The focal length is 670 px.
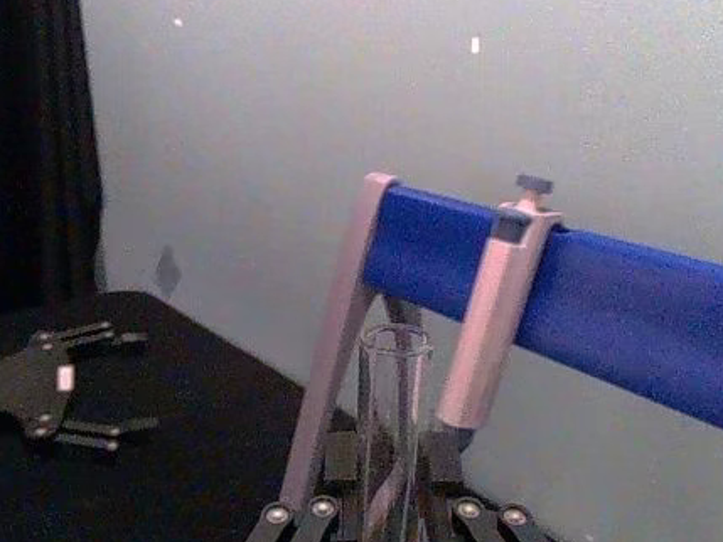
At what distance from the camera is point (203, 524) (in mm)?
508

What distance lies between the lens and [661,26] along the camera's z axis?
15.28 inches

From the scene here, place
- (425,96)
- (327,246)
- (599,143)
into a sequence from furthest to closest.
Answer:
(327,246) → (425,96) → (599,143)

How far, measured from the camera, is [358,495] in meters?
0.14

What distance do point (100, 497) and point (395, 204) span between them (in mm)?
336

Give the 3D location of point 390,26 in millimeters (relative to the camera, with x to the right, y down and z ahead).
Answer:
(24, -203, 540)

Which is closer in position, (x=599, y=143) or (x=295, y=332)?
(x=599, y=143)

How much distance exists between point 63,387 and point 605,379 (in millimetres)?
325

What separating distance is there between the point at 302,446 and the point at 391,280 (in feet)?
0.45

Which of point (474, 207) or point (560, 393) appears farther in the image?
point (560, 393)

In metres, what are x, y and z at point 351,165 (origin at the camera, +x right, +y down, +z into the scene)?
(-0.009, -0.097, 0.609)

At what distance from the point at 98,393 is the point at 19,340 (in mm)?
173

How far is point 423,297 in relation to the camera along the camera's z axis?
0.41m

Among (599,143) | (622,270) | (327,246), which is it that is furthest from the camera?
(327,246)

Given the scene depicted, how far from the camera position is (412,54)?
20.88 inches

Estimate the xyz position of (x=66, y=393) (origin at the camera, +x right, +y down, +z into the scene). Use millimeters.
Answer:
(-186, 77, 421)

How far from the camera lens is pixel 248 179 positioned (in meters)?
0.73

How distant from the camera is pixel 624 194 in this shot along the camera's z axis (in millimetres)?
427

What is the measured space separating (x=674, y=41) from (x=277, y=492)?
0.44m

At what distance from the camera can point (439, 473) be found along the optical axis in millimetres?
144

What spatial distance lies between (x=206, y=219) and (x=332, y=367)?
1.392ft

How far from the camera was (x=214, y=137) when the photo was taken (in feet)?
2.50

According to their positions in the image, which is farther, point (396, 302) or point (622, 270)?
point (396, 302)
